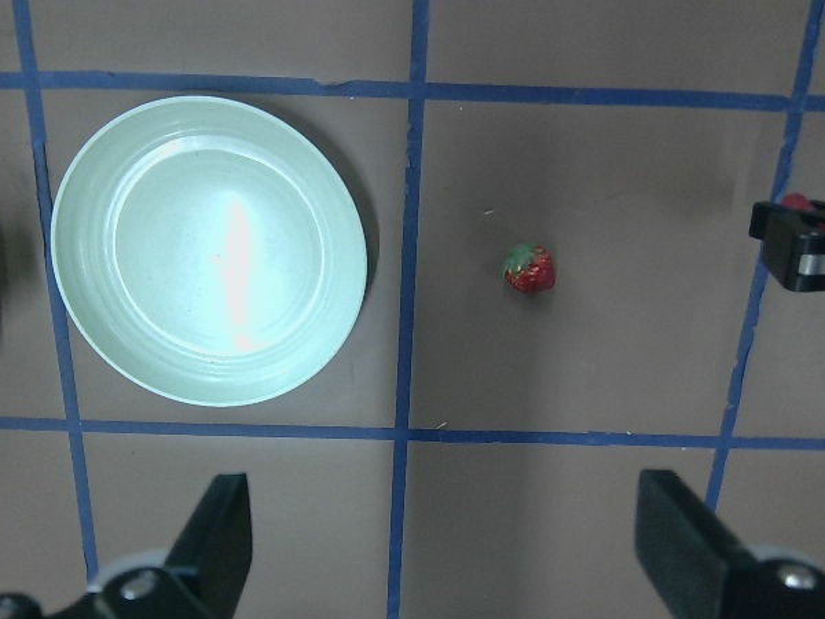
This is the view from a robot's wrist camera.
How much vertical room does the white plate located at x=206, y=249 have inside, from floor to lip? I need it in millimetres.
approximately 19 millimetres
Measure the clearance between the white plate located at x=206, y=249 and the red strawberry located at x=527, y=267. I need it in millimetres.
approximately 92 millimetres
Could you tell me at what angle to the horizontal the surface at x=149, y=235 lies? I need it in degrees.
approximately 3 degrees
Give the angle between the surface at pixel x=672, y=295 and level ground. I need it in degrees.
approximately 0 degrees
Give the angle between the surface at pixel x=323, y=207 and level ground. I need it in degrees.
approximately 22 degrees
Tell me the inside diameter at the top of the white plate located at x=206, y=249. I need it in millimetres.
approximately 188 millimetres
